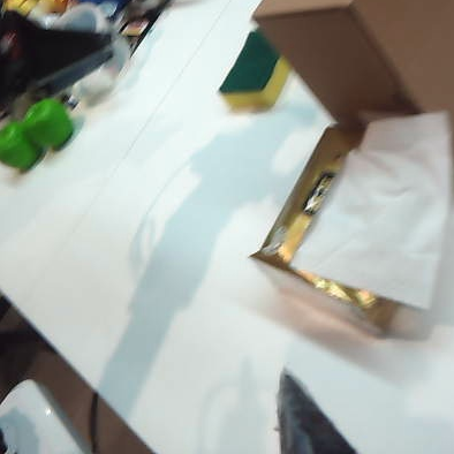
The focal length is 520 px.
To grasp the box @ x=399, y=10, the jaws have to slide right.
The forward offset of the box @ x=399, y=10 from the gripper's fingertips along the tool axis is 27 centimeters.
